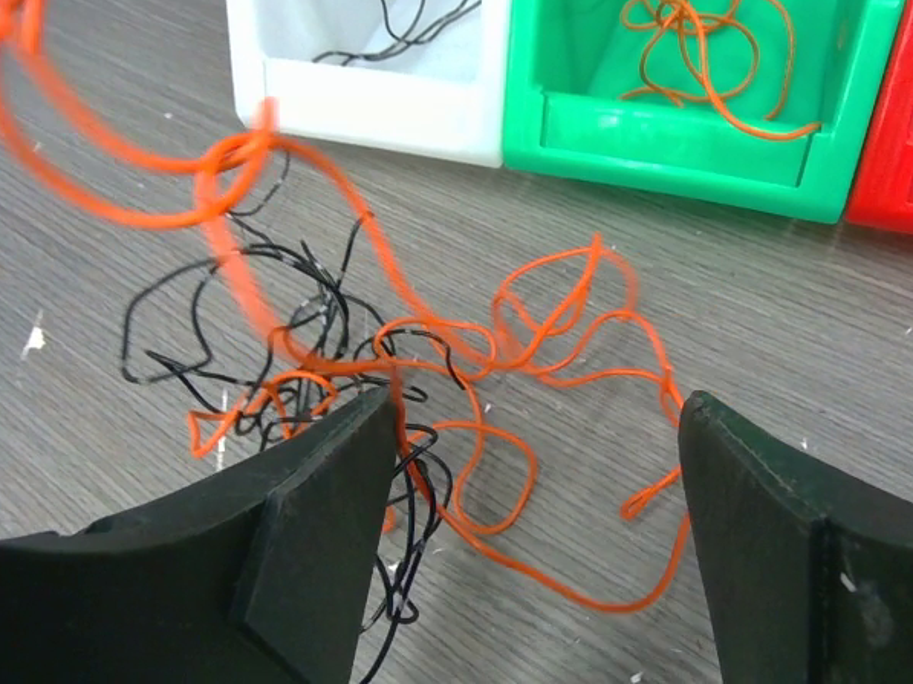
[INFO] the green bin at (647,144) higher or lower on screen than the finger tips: higher
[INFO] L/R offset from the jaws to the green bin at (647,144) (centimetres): right by 3.8
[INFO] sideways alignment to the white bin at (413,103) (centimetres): left by 4.7
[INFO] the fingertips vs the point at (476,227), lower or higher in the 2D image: lower
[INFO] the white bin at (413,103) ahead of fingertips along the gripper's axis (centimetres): 14.4
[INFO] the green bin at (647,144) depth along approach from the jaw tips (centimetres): 11.0
